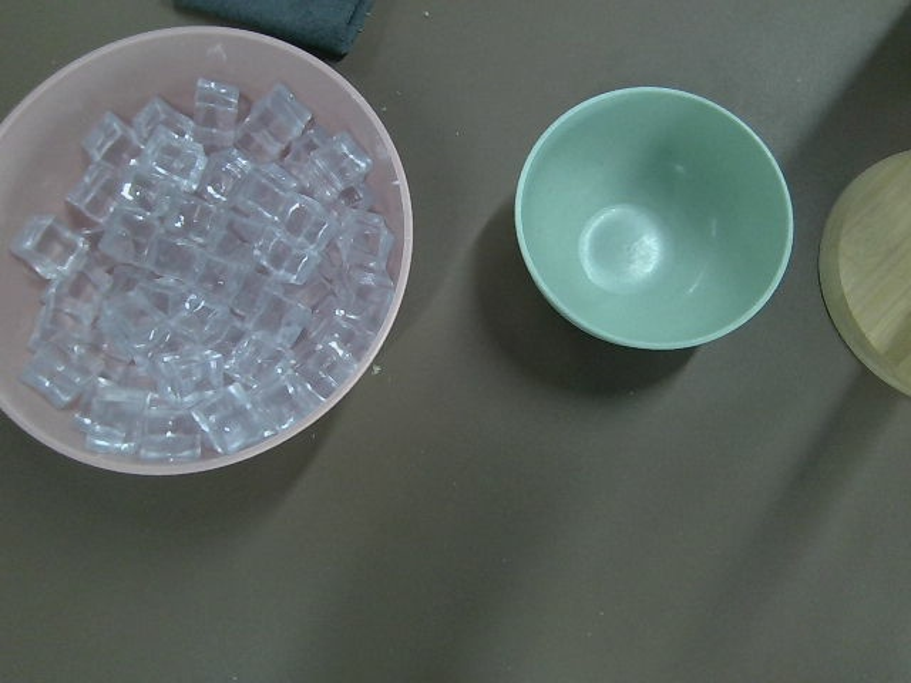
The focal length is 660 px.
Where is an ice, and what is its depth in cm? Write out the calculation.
Position in the image: (54, 252)
Endpoints: (34, 269), (67, 226)
Size in pixels = √((67 − 34)² + (269 − 226)²) = 54 px
True size ≈ 2.6 cm
Depth = focal length × true size ÷ size in pixels = 660 × 2.6 ÷ 54 = 31.8 cm
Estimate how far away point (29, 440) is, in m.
0.359
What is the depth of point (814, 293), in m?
0.371
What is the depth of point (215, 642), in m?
0.337
